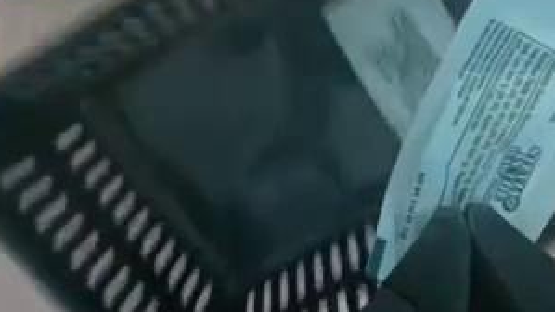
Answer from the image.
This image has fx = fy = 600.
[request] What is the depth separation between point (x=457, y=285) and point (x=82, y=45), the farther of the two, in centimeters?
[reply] My estimate is 7.7 cm.
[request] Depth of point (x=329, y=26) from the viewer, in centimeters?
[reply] Maybe 19.3 cm.
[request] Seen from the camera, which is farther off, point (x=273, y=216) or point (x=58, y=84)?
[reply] It would be point (x=273, y=216).
